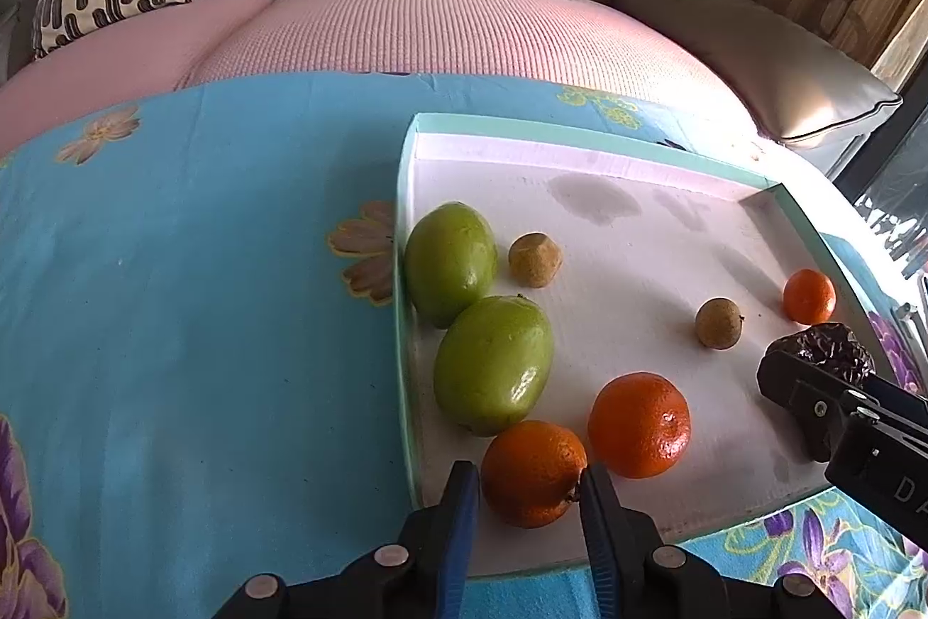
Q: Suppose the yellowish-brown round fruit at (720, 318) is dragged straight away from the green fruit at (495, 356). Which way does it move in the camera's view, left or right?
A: right
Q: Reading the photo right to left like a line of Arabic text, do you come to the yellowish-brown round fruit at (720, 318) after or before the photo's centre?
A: before
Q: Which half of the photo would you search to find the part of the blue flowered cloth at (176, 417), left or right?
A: left
